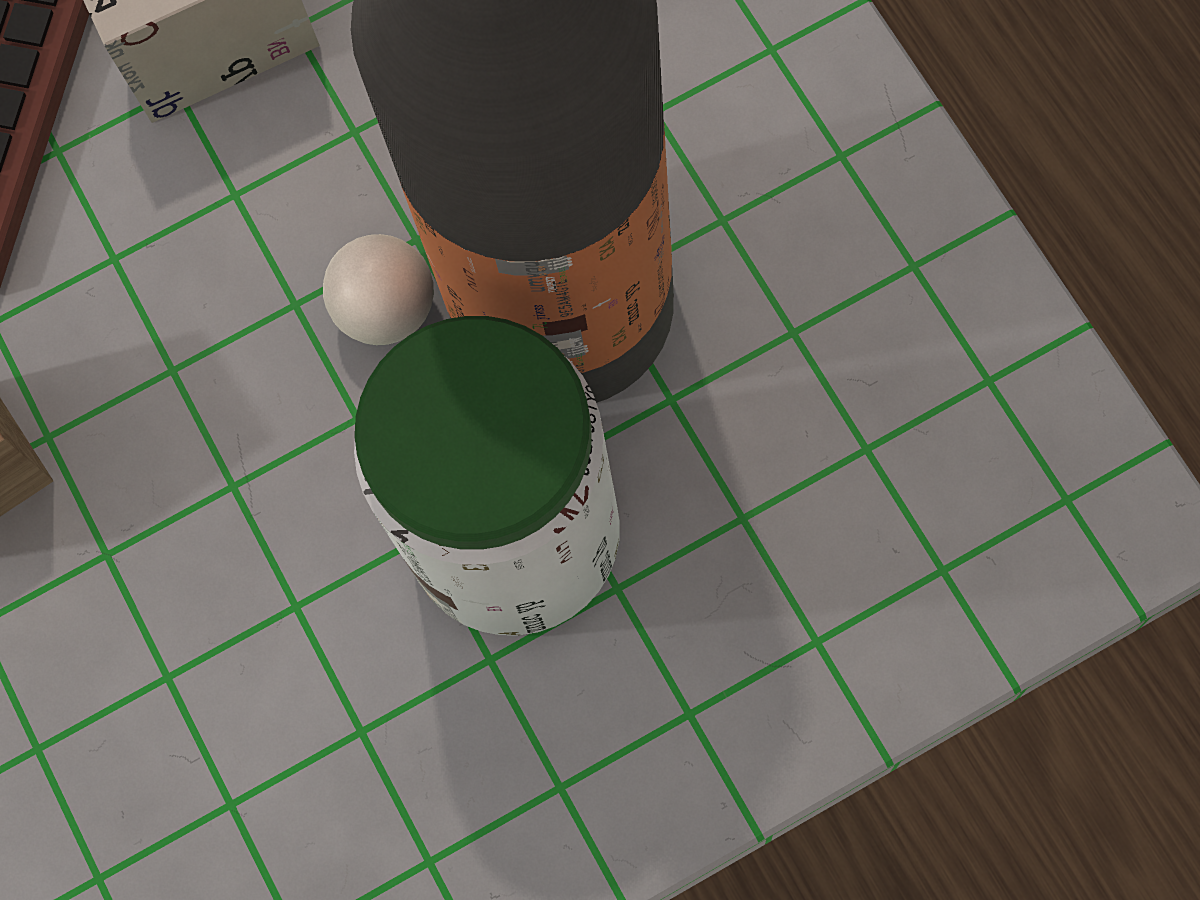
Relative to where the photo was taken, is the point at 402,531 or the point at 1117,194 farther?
the point at 1117,194

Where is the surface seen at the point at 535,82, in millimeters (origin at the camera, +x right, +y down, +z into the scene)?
(-17, -100, 546)

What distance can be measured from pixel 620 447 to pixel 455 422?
6.07 inches

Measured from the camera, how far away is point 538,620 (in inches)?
29.02

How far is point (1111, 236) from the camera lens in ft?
5.80

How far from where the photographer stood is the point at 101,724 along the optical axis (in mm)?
761

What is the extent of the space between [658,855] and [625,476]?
5.68 inches

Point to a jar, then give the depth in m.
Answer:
(489, 473), 0.630 m

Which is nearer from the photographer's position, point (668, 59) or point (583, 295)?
point (583, 295)

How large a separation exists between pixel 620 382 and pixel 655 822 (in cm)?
16.7

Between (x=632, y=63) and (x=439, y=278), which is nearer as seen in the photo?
(x=632, y=63)

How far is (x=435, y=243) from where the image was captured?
65.7 centimetres

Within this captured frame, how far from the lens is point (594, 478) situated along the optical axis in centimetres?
64.8

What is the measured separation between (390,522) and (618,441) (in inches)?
6.14

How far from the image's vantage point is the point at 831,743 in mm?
743

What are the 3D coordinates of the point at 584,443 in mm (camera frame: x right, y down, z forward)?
(-5, -2, 632)

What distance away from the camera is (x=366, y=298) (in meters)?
0.76

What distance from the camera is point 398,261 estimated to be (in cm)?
76.4
